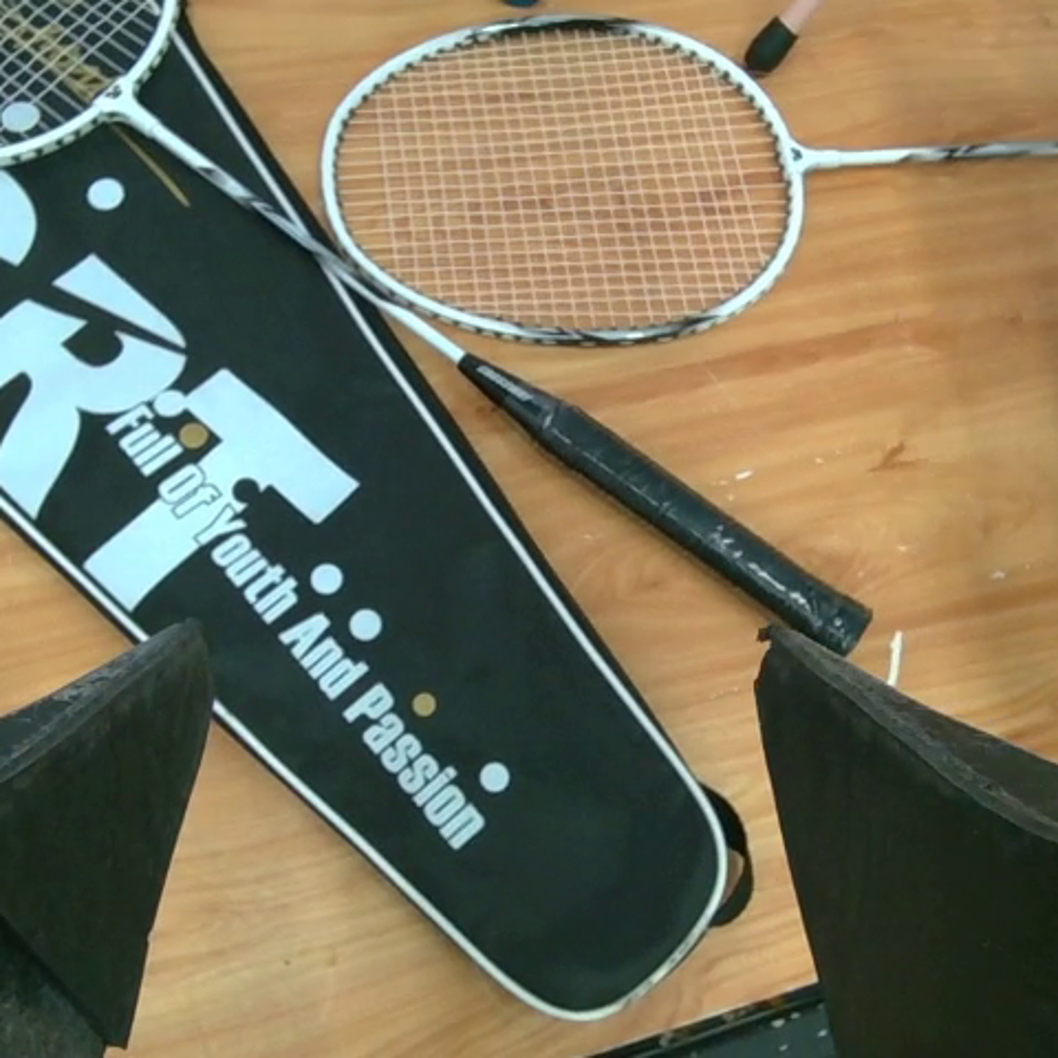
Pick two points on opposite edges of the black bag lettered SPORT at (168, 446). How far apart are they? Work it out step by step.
Real size ≈ 17.2 cm
Edges: (55, 567), (327, 277)
Size in pixels = √((327 - 55)² + (567 - 277)²) = 398 px
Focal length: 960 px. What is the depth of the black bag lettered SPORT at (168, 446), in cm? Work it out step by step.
Distance = focal length · real size / size in pixels = 960 · 17.2 / 398 = 41.5 cm
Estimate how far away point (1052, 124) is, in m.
0.527
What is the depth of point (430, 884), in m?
0.349
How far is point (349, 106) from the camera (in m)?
0.477
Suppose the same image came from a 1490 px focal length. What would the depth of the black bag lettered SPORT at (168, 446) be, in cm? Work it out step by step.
Distance = focal length · real size / size in pixels = 1490 · 17.2 / 398 = 64.4 cm
